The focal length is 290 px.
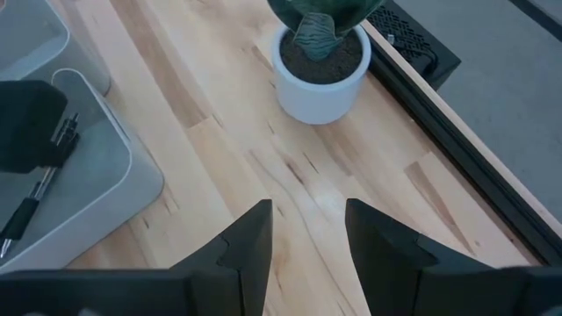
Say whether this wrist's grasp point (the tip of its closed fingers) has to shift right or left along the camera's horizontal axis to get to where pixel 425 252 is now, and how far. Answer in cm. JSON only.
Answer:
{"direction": "right", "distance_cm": 2.2}

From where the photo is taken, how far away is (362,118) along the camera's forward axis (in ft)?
1.086

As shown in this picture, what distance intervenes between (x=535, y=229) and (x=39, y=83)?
1.439 feet

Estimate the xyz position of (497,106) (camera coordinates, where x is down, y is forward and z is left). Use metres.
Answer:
(-0.245, 1.283, -0.982)

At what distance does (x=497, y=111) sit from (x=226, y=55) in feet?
4.553

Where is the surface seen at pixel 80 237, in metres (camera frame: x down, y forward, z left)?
(0.069, 0.254, 0.181)

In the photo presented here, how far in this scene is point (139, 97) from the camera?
0.352m

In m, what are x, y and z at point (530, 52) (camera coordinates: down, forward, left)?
(-0.524, 1.367, -1.207)

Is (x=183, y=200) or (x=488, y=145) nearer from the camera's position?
(x=183, y=200)

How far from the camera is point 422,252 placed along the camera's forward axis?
6.4 cm

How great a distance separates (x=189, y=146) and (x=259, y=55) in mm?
145

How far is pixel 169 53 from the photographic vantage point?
37.2cm

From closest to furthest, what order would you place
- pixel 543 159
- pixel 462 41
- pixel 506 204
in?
pixel 506 204 → pixel 543 159 → pixel 462 41

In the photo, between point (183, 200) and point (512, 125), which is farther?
point (512, 125)

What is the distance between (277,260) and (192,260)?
238mm

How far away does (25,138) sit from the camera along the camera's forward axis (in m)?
0.195

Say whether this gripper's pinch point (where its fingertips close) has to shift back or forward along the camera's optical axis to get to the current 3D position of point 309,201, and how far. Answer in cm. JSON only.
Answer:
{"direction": "forward", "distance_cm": 19.4}

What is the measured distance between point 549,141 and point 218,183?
1522 millimetres

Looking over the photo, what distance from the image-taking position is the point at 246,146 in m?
0.326

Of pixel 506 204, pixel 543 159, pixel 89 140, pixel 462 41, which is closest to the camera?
pixel 506 204

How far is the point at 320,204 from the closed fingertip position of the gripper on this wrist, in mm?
197

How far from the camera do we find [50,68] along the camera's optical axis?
27.5cm

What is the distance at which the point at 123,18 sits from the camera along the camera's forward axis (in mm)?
393

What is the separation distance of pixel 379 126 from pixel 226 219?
0.658 ft

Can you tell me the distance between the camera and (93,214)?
0.239 metres

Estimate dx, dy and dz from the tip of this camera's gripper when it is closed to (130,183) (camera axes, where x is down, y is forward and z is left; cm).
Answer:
(0.1, 13.5, 14.0)
